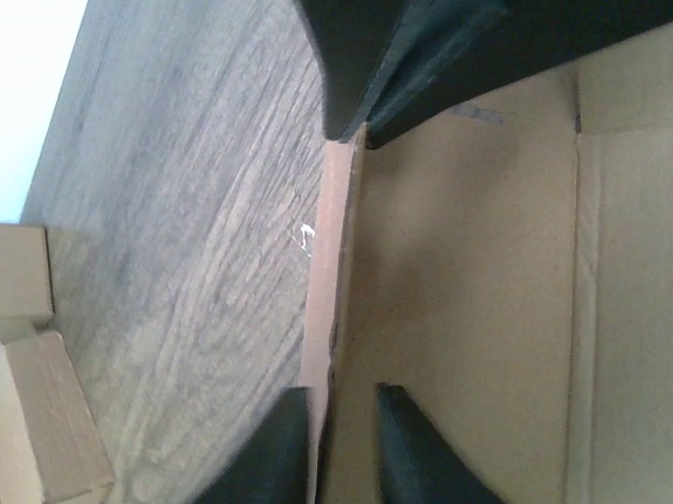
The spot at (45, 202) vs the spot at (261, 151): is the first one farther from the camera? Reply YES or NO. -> YES.
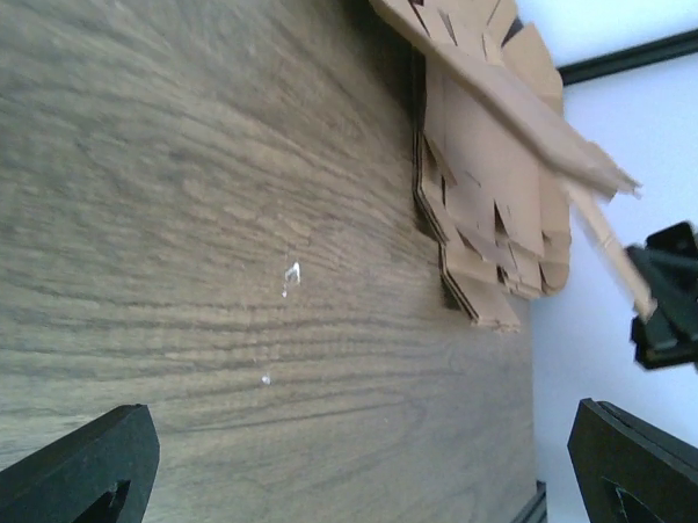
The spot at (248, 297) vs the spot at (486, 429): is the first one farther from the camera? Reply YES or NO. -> NO.
